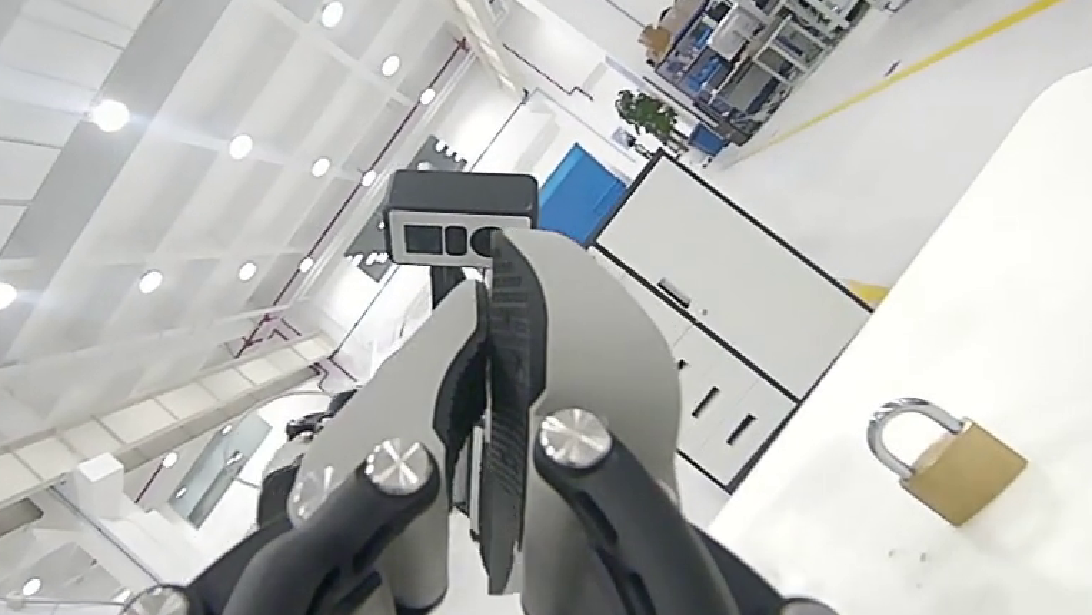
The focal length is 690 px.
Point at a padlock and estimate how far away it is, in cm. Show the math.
Location: (962, 471)
Endpoints: (911, 493), (964, 421)
Apparent size = sqrt((964 - 911)**2 + (493 - 421)**2) = 89 px
Physical size ~ 4.2 cm
Distance from the camera = focal length * physical size / apparent size = 690 * 4.2 / 89 = 32.6 cm
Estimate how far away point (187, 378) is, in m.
6.244
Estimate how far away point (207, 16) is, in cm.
393.9
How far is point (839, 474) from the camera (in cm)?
43.7
